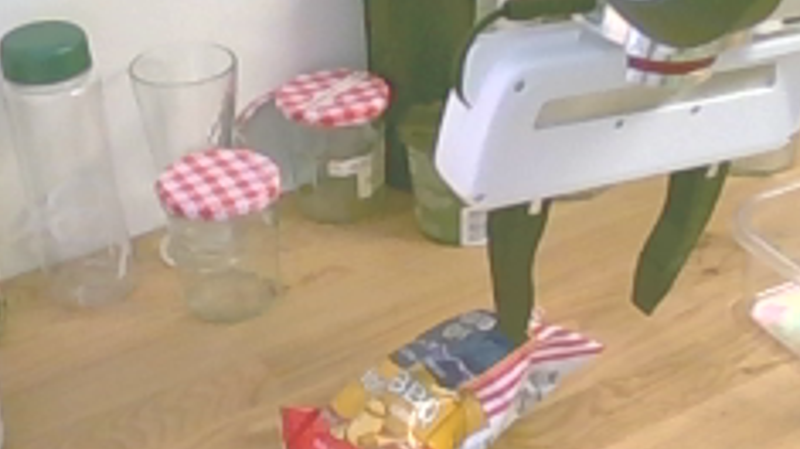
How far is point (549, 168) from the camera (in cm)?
61.7
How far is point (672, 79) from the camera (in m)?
0.599
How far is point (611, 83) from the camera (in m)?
0.602
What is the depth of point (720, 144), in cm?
65.6
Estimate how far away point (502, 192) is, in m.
0.613
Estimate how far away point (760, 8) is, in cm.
43.9
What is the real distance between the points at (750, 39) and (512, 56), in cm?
10.9
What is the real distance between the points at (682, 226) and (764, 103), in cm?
7.5
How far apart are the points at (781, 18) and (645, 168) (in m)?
0.185
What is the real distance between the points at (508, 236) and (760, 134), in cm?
13.7
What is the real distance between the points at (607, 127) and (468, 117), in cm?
7.1
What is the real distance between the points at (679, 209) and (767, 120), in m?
0.061
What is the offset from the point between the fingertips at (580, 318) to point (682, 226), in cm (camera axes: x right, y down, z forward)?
4.8, -4.7, -2.9
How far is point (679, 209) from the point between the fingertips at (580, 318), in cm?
7.8
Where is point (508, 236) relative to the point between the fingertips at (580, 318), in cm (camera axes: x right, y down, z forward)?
-4.8, -3.8, -6.3
